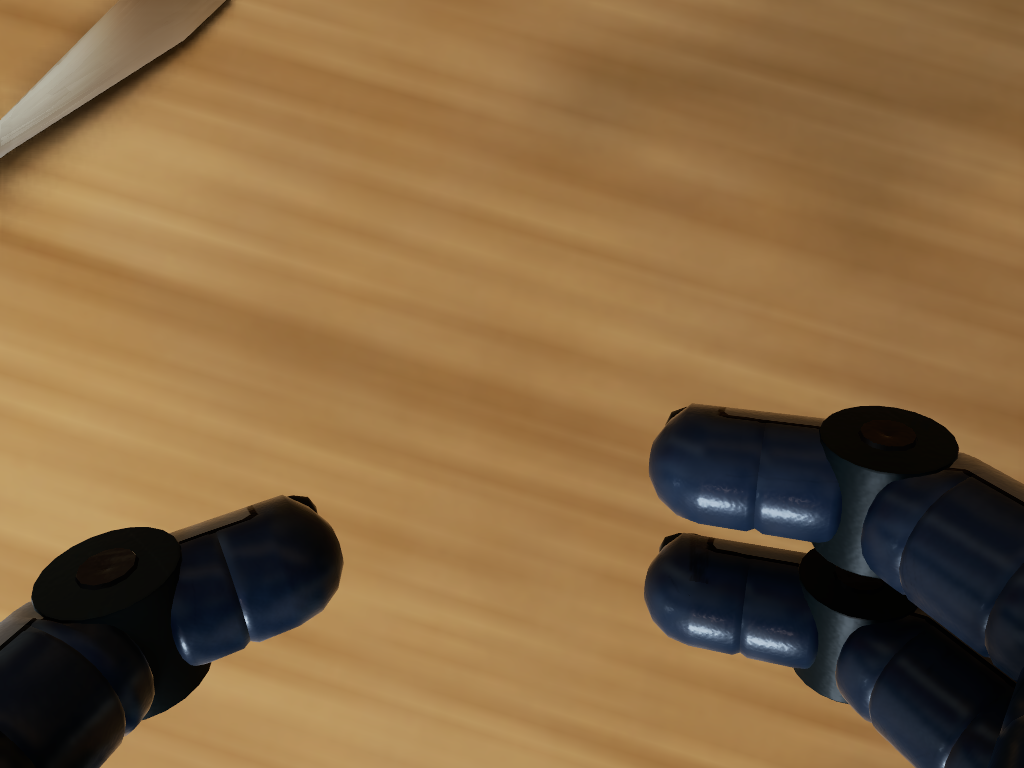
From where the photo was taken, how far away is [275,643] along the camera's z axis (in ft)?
0.744

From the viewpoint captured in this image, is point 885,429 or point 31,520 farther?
point 31,520

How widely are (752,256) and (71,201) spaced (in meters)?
0.193

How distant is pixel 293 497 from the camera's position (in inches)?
4.23

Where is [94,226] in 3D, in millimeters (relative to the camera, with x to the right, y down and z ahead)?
(-118, -45, 240)

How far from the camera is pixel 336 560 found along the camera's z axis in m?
0.101

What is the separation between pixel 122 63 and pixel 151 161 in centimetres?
2.8

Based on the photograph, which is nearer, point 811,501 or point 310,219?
point 811,501

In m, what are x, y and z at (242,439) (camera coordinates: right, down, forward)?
(-0.074, 0.015, 0.233)

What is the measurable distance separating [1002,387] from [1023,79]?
8.9 cm

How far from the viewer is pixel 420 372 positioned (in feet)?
0.768

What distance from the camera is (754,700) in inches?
8.80

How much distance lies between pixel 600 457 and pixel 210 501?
4.22 inches

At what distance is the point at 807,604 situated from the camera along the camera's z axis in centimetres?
9.7

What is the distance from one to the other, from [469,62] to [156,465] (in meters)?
0.144

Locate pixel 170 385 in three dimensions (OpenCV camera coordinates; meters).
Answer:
(-0.095, 0.000, 0.235)

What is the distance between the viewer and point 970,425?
230mm

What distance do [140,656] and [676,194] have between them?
0.191 metres

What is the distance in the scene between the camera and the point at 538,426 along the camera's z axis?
0.232m

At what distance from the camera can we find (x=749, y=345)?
23.4cm

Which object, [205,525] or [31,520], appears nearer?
[205,525]
